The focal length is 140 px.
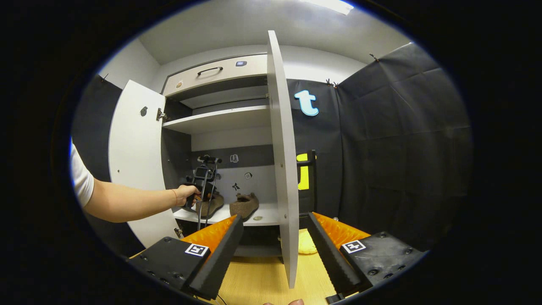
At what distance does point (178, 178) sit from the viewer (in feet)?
1.808

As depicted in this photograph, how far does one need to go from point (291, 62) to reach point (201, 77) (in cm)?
126.6

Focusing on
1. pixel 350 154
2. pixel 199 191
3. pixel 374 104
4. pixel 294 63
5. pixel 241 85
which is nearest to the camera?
pixel 199 191

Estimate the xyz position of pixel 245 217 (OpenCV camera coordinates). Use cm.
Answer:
(-9.9, 25.7, 45.1)

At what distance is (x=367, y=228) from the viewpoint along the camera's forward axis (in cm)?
72.4

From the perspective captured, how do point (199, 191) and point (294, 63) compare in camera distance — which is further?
point (294, 63)

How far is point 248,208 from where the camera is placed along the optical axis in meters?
0.485

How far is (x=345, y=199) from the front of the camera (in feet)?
3.480

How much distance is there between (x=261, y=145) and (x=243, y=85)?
14.44 inches

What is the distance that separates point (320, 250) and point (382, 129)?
0.937 metres

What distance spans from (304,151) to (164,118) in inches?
39.66

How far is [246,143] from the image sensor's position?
72.7 cm

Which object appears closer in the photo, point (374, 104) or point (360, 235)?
point (360, 235)

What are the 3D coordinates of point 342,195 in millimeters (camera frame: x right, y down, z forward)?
(661, 415, 1102)

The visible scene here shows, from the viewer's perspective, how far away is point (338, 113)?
44.84 inches

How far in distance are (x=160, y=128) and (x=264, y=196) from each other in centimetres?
64.3

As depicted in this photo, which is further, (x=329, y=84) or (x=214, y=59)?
(x=329, y=84)

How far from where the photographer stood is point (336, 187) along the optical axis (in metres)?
1.116

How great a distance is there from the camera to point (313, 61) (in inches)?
48.02

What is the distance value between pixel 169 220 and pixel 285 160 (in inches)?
22.90

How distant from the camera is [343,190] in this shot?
109.4 centimetres

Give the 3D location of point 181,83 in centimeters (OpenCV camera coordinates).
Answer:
(-39.7, -36.1, 41.7)

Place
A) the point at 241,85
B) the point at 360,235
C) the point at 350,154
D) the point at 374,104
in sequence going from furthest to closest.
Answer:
the point at 350,154 > the point at 374,104 > the point at 241,85 > the point at 360,235
